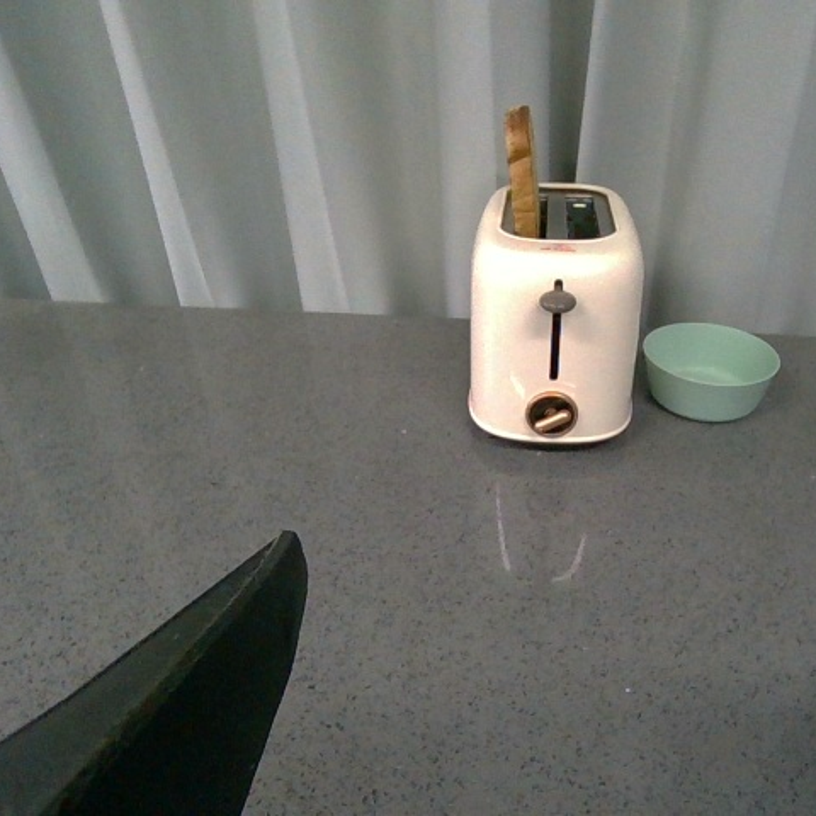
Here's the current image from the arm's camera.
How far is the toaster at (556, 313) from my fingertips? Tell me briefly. I'd put it at 37.0 cm.
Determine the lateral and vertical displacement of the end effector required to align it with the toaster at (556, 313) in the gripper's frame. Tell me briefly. Move 2.4 cm right and 9.9 cm down.
